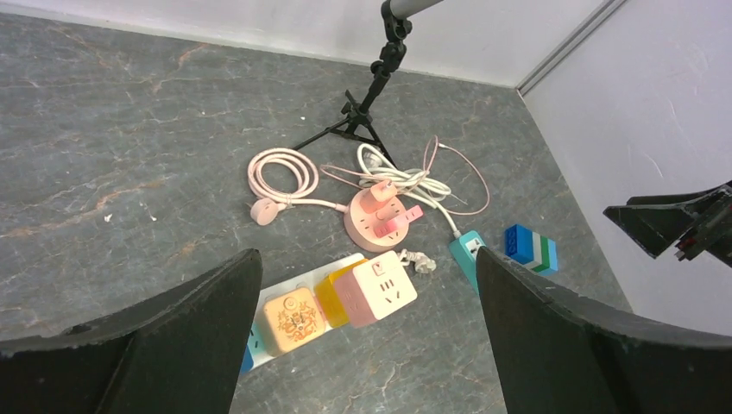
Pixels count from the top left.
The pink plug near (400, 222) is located 37 centimeters from the end effector's fingertips.
